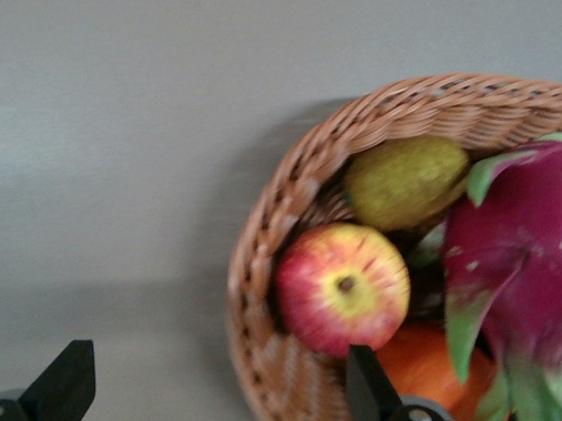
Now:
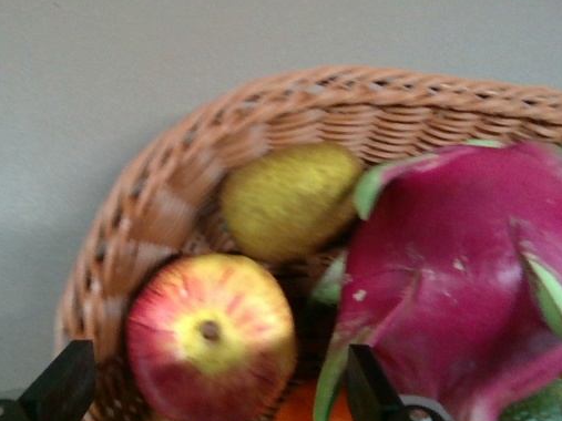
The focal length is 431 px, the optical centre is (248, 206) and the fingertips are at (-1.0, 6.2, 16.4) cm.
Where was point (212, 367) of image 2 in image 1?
[349, 312]
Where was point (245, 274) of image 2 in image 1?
[376, 242]
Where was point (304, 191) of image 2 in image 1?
[423, 178]
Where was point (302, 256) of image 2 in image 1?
[408, 227]
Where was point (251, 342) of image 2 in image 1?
[380, 295]
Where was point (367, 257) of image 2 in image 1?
[478, 235]
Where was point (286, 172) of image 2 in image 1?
[409, 162]
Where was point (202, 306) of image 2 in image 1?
[343, 266]
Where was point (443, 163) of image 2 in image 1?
[544, 159]
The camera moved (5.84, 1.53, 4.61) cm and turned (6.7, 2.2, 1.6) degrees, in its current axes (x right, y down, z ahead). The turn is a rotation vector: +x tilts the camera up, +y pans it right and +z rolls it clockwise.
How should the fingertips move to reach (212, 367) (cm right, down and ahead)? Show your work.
Same point in image 1: (349, 312)
Lens distortion: small
Without the rotation = (349, 312) rotated by (-6.7, -2.2, -1.6) degrees = (339, 363)
Parallax in x = 339 - 212 = 127 px
Pixels from centre = 339 - 248 = 91 px
Depth = (focal length * move right - pixels from centre * move ahead) / parallax = (431 * 5.84 - 91 * 4.61) / 127 = (2517.04 - 419.51) / 127 = 2097.53 / 127 = 16.5 cm
Right of the camera = (x - centre x) * depth / focal length = (212 - 248) * 16.5 / 431 = -1.4 cm
Down from the camera = (y - centre y) * depth / focal length = (367 - 206) * 16.5 / 431 = 6.2 cm
Offset = (right, down, depth) - fingertips = (-1.4, 6.2, 16.5) - (-1.0, 6.2, 16.4) = (-0.4, 0.0, 0.1) cm
Would the fingertips close on that exact spot? yes
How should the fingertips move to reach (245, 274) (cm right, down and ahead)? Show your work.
Same point in image 1: (376, 242)
Lens distortion: small
Without the rotation = (376, 242) rotated by (-6.7, -2.2, -1.6) degrees = (362, 289)
Parallax in x = 362 - 245 = 117 px
Pixels from centre = 362 - 248 = 114 px
Depth = (focal length * move right - pixels from centre * move ahead) / parallax = (431 * 5.84 - 114 * 4.61) / 117 = (2517.04 - 525.54) / 117 = 1991.5 / 117 = 17.0 cm
Right of the camera = (x - centre x) * depth / focal length = (245 - 248) * 17.0 / 431 = -0.1 cm
Down from the camera = (y - centre y) * depth / focal length = (274 - 206) * 17.0 / 431 = 2.7 cm
Offset = (right, down, depth) - fingertips = (-0.1, 2.7, 17.0) - (-1.0, 6.2, 16.4) = (0.9, -3.5, 0.6) cm
Would the fingertips close on that exact spot? no
